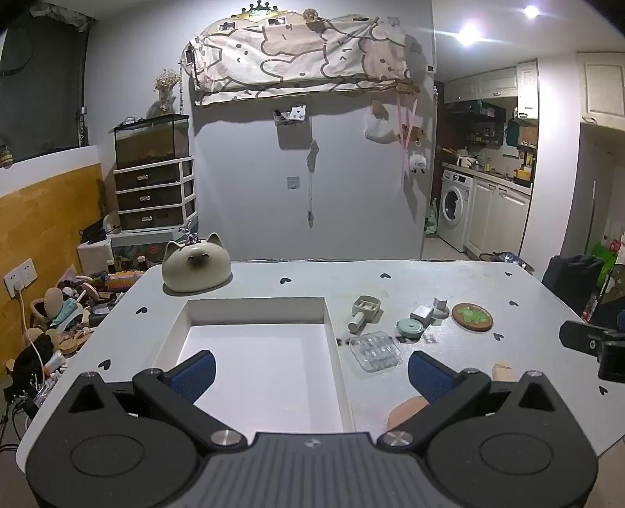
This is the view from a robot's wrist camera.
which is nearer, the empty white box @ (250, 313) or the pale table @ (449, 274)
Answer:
empty white box
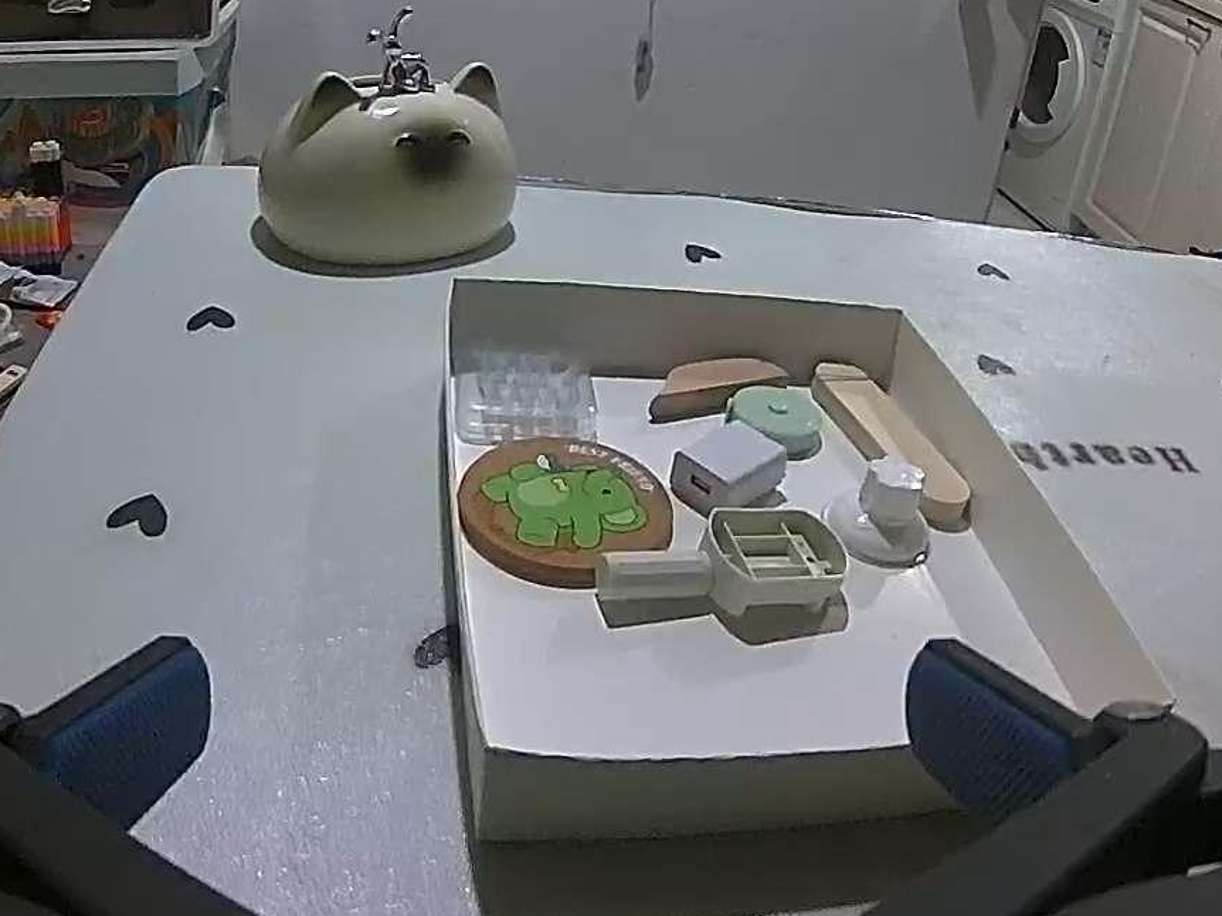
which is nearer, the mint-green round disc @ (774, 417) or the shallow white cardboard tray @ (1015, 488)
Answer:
shallow white cardboard tray
